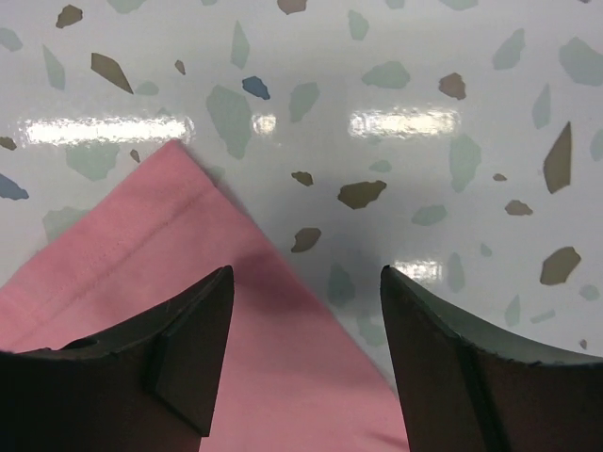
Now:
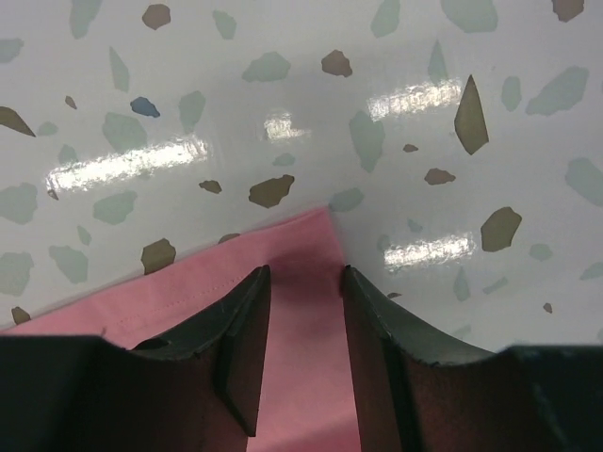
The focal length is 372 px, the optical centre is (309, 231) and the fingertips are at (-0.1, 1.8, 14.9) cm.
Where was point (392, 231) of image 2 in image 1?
[464, 251]
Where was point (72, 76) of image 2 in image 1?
[188, 41]
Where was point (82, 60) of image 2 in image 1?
[204, 28]
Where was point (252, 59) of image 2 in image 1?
[375, 64]
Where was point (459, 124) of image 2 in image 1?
[548, 164]
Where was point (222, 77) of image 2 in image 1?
[342, 75]
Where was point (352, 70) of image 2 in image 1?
[466, 95]
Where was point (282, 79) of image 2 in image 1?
[399, 89]
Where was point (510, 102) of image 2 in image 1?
[596, 152]
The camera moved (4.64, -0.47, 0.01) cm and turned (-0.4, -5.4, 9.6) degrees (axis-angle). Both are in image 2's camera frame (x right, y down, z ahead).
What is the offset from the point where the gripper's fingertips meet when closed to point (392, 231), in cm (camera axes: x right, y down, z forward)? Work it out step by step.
Same point in image 1: (464, 251)
Lens distortion: small
With the camera's turn undone = (464, 251) rotated by (0.4, 5.4, -9.6) degrees = (508, 219)
Disparity in x = 508 - 392 = 116 px
Pixels from centre = 508 - 309 = 199 px
Depth = (focal length * move right - pixels from centre * move ahead) / disparity = (372 * 4.64 - 199 * 0.01) / 116 = (1726.08 - 1.99) / 116 = 1724.09 / 116 = 14.9 cm
Right of the camera = (x - centre x) * depth / focal length = (392 - 309) * 14.9 / 372 = 3.3 cm
Down from the camera = (y - centre y) * depth / focal length = (231 - 231) * 14.9 / 372 = 0.0 cm
From the fingertips = (right, down, depth) - fingertips = (3.3, 0.0, 14.9) - (-0.1, 1.8, 14.9) = (3.4, -1.8, 0.0) cm
Between the fingers? maybe
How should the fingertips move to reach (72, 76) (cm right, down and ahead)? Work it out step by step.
Same point in image 1: (188, 41)
Lens distortion: small
With the camera's turn undone = (188, 41) rotated by (0.4, 5.4, -9.6) degrees = (196, 63)
Disparity in x = 196 - 72 = 124 px
Pixels from centre = 196 - 309 = -113 px
Depth = (focal length * move right - pixels from centre * move ahead) / disparity = (372 * 4.64 - (-113) * 0.01) / 124 = (1726.08 - (-1.13)) / 124 = 1727.21 / 124 = 13.9 cm
Right of the camera ≈ -9.0 cm
Down from the camera ≈ -5.9 cm
From the fingertips = (right, down, depth) - fingertips = (-9.0, -5.9, 13.9) - (-0.1, 1.8, 14.9) = (-8.9, -7.7, -1.0) cm
Between the fingers? no
